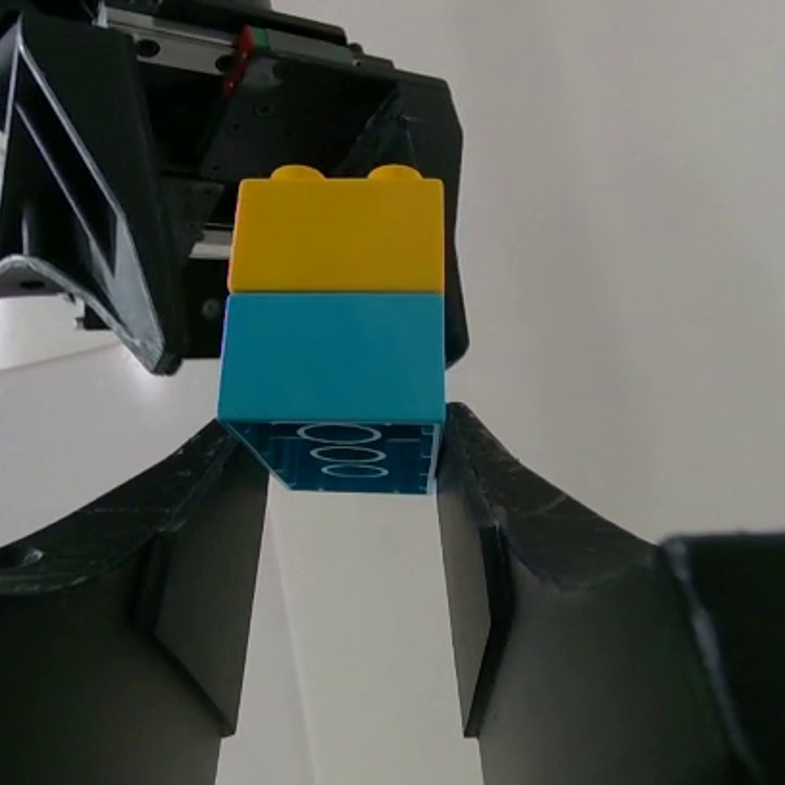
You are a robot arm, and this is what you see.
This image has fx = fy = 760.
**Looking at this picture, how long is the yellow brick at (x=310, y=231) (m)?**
0.030 m

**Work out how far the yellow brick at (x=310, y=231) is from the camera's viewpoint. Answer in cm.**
10.9 cm

